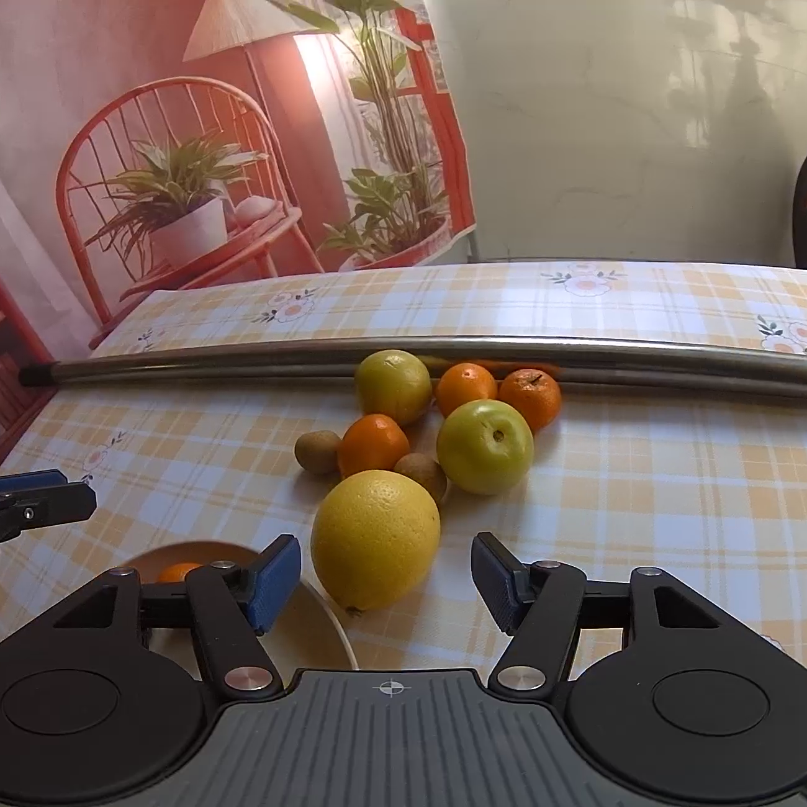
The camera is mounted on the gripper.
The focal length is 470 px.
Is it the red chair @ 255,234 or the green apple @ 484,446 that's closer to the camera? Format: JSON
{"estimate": "green apple"}

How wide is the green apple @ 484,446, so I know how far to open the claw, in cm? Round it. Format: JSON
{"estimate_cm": 5}

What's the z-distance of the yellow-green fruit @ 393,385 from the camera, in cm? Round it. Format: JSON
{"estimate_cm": 26}

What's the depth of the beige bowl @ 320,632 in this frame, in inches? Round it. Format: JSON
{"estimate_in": 7}

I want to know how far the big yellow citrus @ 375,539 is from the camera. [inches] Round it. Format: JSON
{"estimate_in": 7}

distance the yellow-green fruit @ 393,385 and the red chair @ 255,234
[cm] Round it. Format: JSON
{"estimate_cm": 67}

